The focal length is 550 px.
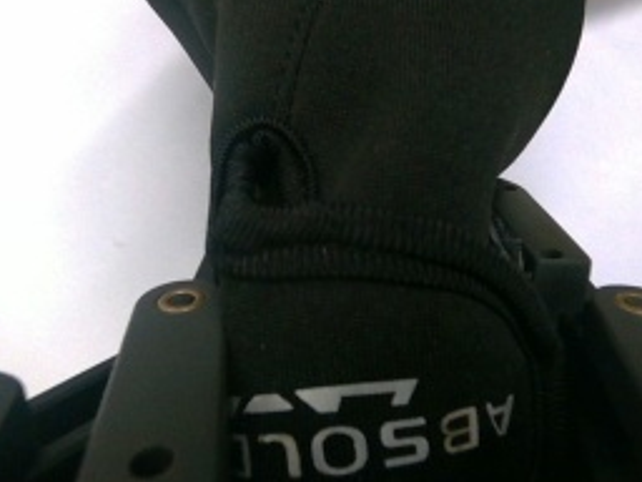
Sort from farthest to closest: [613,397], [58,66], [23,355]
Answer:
[58,66] → [23,355] → [613,397]

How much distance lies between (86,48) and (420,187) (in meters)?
0.172

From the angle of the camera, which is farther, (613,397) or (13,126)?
(13,126)

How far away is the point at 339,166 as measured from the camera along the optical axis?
76mm

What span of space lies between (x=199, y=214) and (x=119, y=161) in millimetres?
34

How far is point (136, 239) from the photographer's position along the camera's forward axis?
18.2cm

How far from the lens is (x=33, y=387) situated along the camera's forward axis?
17.2 centimetres

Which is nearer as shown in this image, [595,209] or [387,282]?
[387,282]

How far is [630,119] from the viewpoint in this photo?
184mm

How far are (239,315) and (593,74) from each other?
0.172 m

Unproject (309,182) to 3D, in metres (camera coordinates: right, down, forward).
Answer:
(-0.002, -0.008, 0.076)

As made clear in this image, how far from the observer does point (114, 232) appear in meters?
0.183

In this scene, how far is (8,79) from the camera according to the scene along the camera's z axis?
7.83 inches

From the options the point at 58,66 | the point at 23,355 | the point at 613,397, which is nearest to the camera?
the point at 613,397

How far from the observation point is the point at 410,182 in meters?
0.075

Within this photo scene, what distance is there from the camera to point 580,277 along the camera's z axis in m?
0.082

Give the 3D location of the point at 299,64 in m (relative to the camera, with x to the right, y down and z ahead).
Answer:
(-0.003, -0.026, 0.078)

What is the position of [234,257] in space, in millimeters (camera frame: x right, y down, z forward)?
(-12, 2, 78)

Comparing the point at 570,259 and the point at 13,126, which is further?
the point at 13,126

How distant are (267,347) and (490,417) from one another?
0.101 feet

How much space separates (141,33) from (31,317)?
107 millimetres

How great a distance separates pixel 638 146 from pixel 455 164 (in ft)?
0.458

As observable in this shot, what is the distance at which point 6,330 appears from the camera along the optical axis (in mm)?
176
